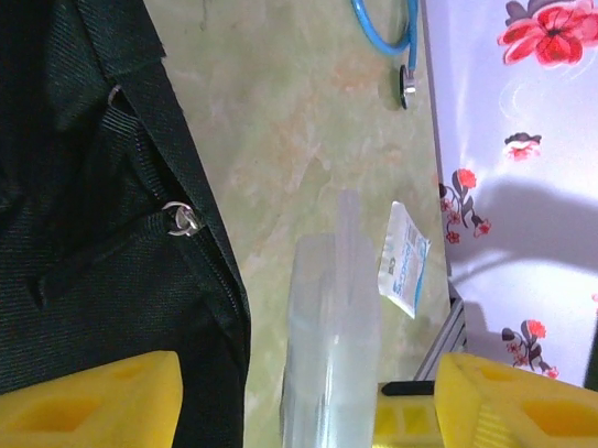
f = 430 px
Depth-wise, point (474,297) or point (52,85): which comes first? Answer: Point (52,85)
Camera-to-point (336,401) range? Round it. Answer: About 8 cm
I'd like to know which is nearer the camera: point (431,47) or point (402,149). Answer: Point (402,149)
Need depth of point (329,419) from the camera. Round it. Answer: About 8 cm
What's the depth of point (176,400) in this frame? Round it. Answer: About 9 cm
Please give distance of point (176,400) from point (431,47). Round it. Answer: About 59 cm
